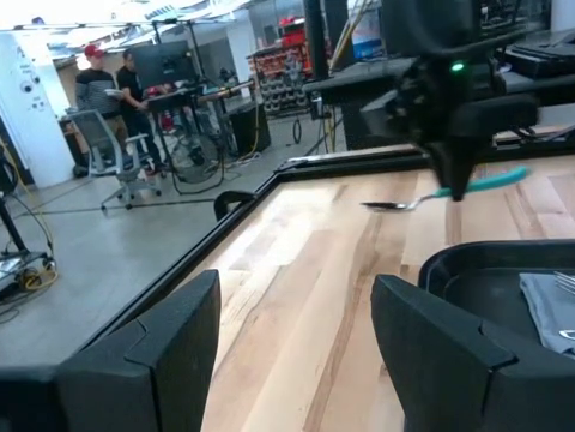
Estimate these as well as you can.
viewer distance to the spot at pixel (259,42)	5018 millimetres.
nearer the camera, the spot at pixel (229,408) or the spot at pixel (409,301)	The spot at pixel (409,301).
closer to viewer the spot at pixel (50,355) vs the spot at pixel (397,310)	The spot at pixel (397,310).
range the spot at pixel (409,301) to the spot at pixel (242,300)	372 millimetres.
